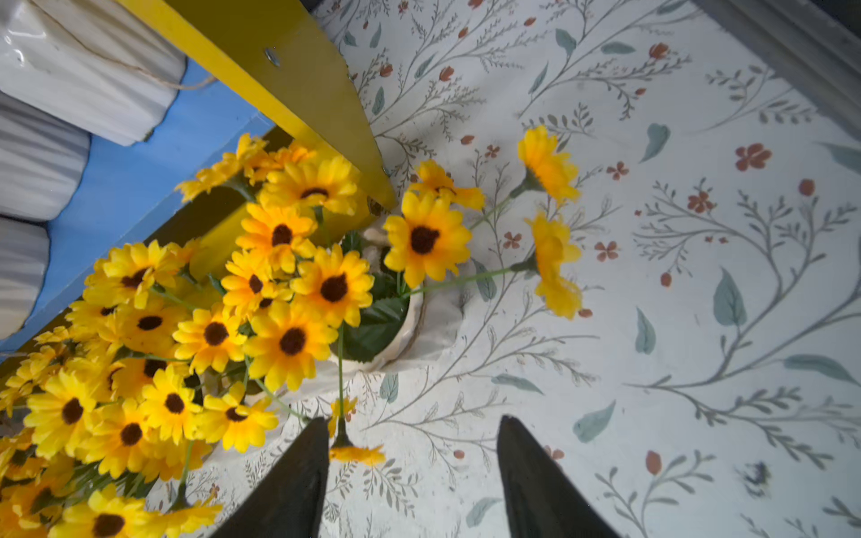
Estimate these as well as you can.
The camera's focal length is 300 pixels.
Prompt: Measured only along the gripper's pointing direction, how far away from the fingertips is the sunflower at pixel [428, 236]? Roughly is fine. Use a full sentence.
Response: Depth-wise, along the approach, the sunflower at pixel [428, 236] lies in front of the fingers by 2 in.

